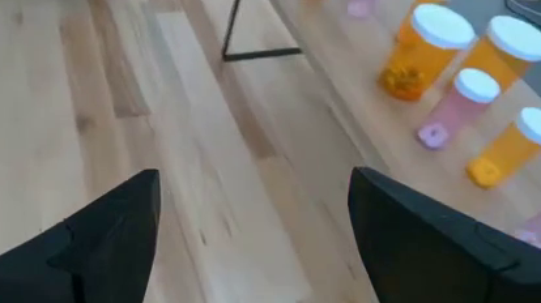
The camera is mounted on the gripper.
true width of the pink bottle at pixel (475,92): 25 mm
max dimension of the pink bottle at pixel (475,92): 65 mm
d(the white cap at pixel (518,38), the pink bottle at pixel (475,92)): 84 mm
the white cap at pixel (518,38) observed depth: 314 mm
